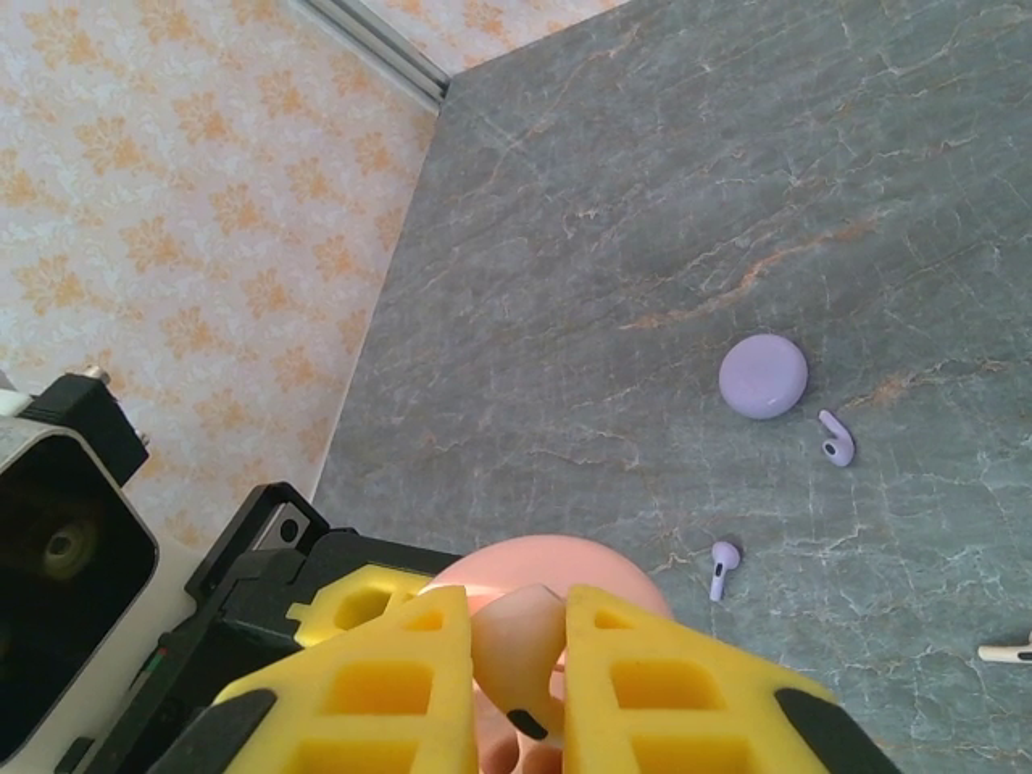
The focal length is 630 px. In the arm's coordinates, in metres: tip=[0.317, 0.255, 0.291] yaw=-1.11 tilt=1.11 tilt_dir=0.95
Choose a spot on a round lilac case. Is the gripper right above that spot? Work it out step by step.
Round lilac case: pixel (765, 371)
Going straight down, the gripper lands at: (956, 663)
Offset right in the picture ≈ -0.049 m
Offset up in the picture ≈ 0.151 m
Picture right, in the arm's axes = (cos(yaw), sin(yaw)) = (cos(-1.11), sin(-1.11)) = (0.445, -0.896)
Picture up, in the arm's axes = (-sin(yaw), cos(yaw)) = (0.896, 0.445)
Move = offset right × picture right + offset up × picture up = -0.049 × (0.445, -0.896) + 0.151 × (0.896, 0.445) = (0.113, 0.111) m
Target = tip + move = (0.317, 0.255) + (0.113, 0.111) = (0.430, 0.366) m
Length of the move = √(0.113² + 0.111²) = 0.158 m
Lined up (within 0.02 m)? 0.158 ≥ 0.02, so no
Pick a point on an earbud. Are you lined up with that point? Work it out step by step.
Earbud: pixel (840, 450)
Going straight down, the gripper lands at: (956, 663)
Offset right in the picture ≈ -0.022 m
Offset up in the picture ≈ 0.100 m
Picture right, in the arm's axes = (cos(yaw), sin(yaw)) = (cos(-1.11), sin(-1.11)) = (0.445, -0.896)
Picture up, in the arm's axes = (-sin(yaw), cos(yaw)) = (0.896, 0.445)
Move = offset right × picture right + offset up × picture up = -0.022 × (0.445, -0.896) + 0.100 × (0.896, 0.445) = (0.080, 0.064) m
Target = tip + move = (0.317, 0.255) + (0.080, 0.064) = (0.397, 0.319) m
Length of the move = √(0.080² + 0.064²) = 0.102 m
Lined up (within 0.02 m)? 0.102 ≥ 0.02, so no
